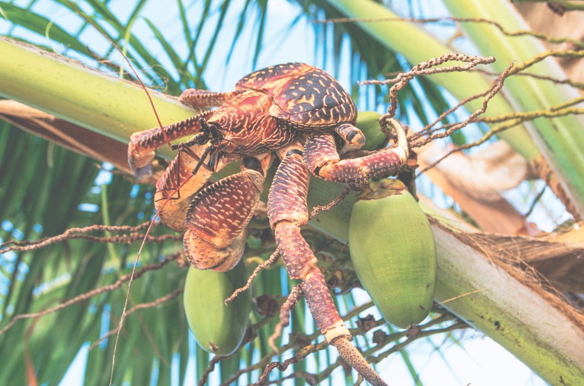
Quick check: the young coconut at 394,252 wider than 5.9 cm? Yep.
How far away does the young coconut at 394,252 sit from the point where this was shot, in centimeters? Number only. 102.6
